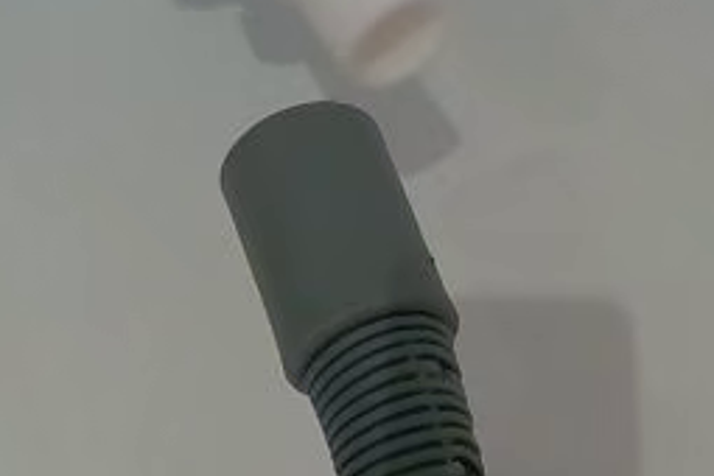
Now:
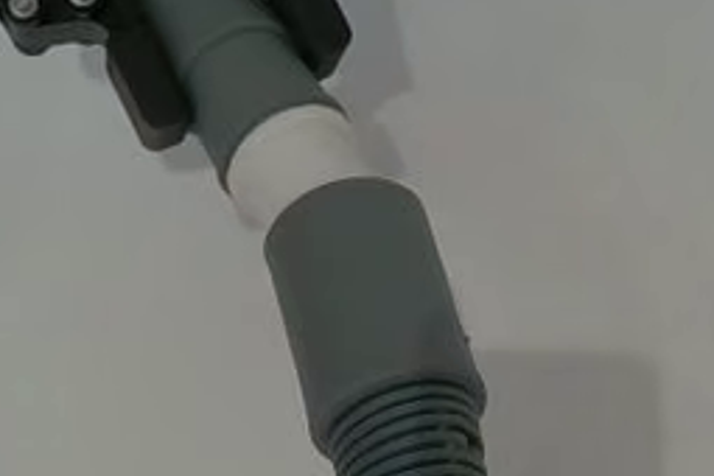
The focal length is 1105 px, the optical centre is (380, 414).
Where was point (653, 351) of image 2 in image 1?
[659, 246]
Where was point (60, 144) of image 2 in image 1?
[47, 25]
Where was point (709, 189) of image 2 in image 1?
out of view
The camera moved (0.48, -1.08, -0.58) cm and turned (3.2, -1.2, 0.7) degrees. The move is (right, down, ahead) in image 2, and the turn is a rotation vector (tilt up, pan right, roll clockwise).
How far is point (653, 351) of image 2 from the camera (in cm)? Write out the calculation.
Match in image 1: (659, 246)
Lens distortion: small
Corrected for the turn = (659, 246) rotated by (-3.2, 1.2, -0.7) degrees = (680, 304)
Shift in y = 304 - 351 = -47 px
Pixels from centre = 304 - 414 = -110 px
Depth = (focal length · move down - pixels from centre · move ahead) / shift = (1105 · (-1.08) - (-110) · (-0.58)) / (-47) = (-1193.4 - 63.8) / (-47) = -1257.2 / (-47) = 26.7 cm
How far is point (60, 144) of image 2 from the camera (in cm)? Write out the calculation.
Match in image 1: (47, 25)
Lens distortion: small
Corrected for the turn = (47, 25) rotated by (-3.2, 1.2, -0.7) degrees = (73, 99)
Shift in y = 99 - 144 = -45 px
Pixels from centre = 99 - 414 = -315 px
Depth = (focal length · move down - pixels from centre · move ahead) / shift = (1105 · (-1.08) - (-315) · (-0.58)) / (-45) = (-1193.4 - 182.7) / (-45) = -1376.1 / (-45) = 30.6 cm
